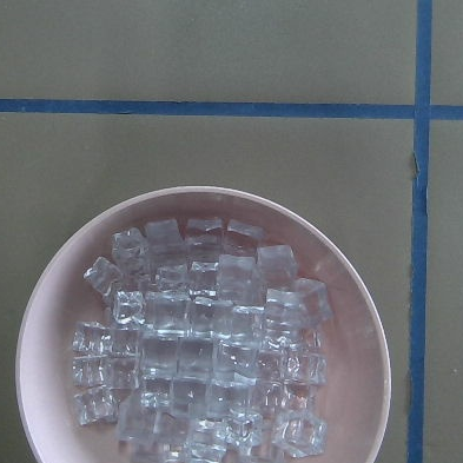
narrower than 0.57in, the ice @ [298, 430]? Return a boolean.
False
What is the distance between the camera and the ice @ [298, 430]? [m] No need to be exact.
Around 0.34m.
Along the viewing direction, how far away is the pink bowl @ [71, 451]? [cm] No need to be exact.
Around 33cm.
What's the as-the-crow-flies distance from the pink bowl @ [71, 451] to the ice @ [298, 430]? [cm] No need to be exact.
Around 14cm.
